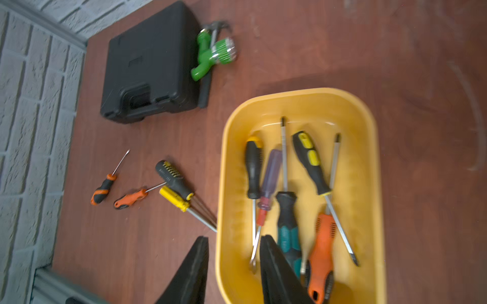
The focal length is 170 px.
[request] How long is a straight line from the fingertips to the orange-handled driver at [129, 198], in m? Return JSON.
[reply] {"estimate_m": 0.356}
